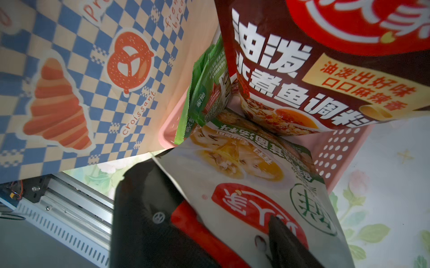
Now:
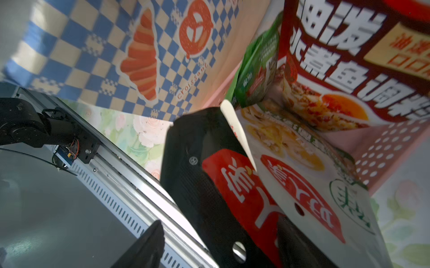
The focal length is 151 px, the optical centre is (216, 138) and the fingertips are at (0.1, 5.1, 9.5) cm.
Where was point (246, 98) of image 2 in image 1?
[203, 117]
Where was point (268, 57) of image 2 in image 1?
[220, 73]
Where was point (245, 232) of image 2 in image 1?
out of view
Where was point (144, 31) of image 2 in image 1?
[51, 84]
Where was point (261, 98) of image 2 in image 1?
[221, 111]
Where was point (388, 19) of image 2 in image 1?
[314, 50]
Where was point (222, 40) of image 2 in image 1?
[169, 65]
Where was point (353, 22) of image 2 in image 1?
[286, 51]
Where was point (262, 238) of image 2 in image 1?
out of view
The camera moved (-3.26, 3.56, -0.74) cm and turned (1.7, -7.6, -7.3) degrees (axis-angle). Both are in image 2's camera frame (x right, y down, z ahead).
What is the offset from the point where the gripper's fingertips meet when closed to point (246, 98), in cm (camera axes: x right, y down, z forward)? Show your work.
Match in image 1: (203, 117)
Lens distortion: small
With the camera's turn undone = (203, 117) rotated by (-1.7, 7.6, 7.3) degrees = (225, 121)
Shift in y = 121 − 98 = 23 px
Pixels from centre = 121 − 138 = -17 px
Depth = (focal length × move down − pixels from centre × move ahead) ÷ shift = (151 × 3.56 − (-17) × (-0.74)) ÷ 23 = (537.56 − 12.58) ÷ 23 = 524.98 ÷ 23 = 22.8 cm
Right of the camera ≈ 4.5 cm
Down from the camera ≈ -5.7 cm
From the fingertips = (right, down, depth) − fingertips = (4.5, -5.7, 22.8) − (0.1, 5.1, 9.5) = (4.4, -10.8, 13.3) cm
Between the fingers? no
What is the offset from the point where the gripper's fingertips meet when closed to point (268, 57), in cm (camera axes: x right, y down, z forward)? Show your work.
Match in image 1: (220, 73)
Lens distortion: small
With the camera's turn undone = (220, 73) rotated by (-1.7, 7.6, 7.3) degrees = (248, 80)
Shift in y = 80 − 57 = 23 px
Pixels from centre = 80 − 138 = -58 px
Depth = (focal length × move down − pixels from centre × move ahead) ÷ shift = (151 × 3.56 − (-58) × (-0.74)) ÷ 23 = (537.56 − 42.92) ÷ 23 = 494.64 ÷ 23 = 21.5 cm
Right of the camera ≈ 7.4 cm
Down from the camera ≈ -10.8 cm
From the fingertips = (right, down, depth) − fingertips = (7.4, -10.8, 21.5) − (0.1, 5.1, 9.5) = (7.3, -15.9, 12.0) cm
Between the fingers? no
